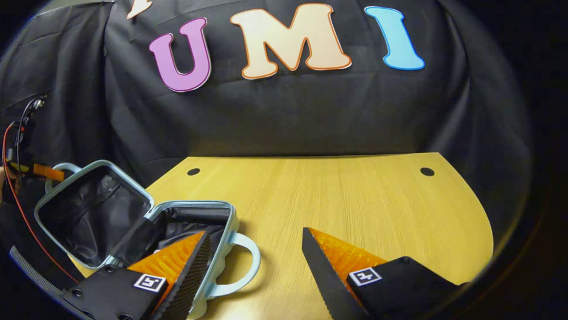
From this vantage point, how far off is the handle at 244,266, in mm? No need to be exact.
Answer:
308 mm
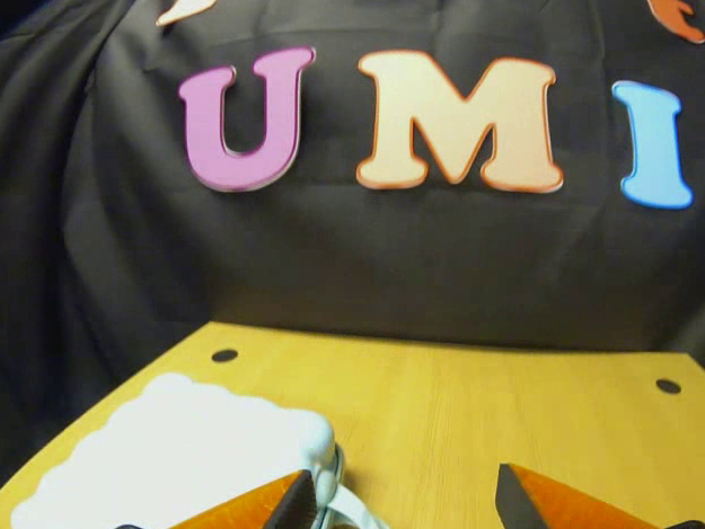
From this vantage point, how far off is the black cloth wall at 419,256, in mm? No need to be exact.
Answer:
609 mm
